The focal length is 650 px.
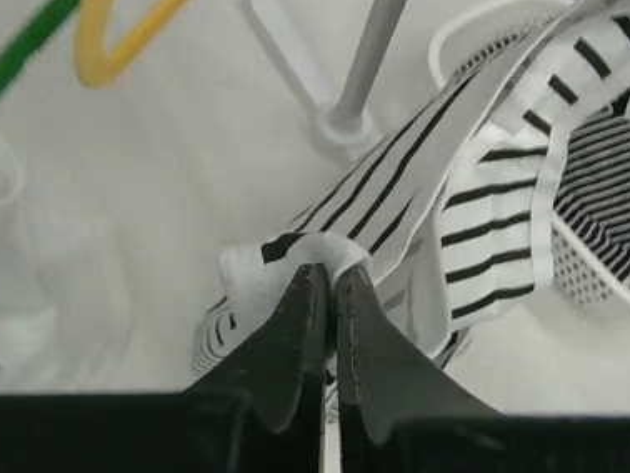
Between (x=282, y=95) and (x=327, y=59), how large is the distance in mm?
74

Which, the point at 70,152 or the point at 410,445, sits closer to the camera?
the point at 410,445

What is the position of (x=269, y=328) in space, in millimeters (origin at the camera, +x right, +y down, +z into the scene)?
(-7, 14, 104)

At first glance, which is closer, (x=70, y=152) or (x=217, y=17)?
(x=70, y=152)

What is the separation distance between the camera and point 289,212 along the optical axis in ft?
1.966

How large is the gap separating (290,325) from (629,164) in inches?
25.46

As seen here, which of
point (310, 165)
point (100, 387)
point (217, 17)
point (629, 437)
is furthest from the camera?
point (217, 17)

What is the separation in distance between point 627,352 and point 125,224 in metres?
0.478

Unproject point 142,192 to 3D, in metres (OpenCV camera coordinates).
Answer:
(-0.152, -0.039, 0.575)

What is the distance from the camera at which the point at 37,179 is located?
55.8cm

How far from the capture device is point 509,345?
592mm

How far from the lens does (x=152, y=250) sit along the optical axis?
21.84 inches

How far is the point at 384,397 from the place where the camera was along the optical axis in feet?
0.256

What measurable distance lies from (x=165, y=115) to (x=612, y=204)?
17.82 inches

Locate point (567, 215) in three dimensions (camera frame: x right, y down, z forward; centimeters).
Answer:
(24.9, -2.1, 63.6)

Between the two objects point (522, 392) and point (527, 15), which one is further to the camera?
point (527, 15)

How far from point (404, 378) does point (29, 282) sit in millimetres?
317

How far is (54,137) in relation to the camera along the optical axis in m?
0.578

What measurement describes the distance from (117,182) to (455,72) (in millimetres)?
373

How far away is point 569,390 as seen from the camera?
0.586 metres

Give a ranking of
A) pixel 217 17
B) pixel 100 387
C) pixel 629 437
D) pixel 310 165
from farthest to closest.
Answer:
pixel 217 17, pixel 310 165, pixel 100 387, pixel 629 437

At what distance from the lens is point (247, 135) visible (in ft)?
2.048

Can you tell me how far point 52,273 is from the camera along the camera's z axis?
51.4 cm
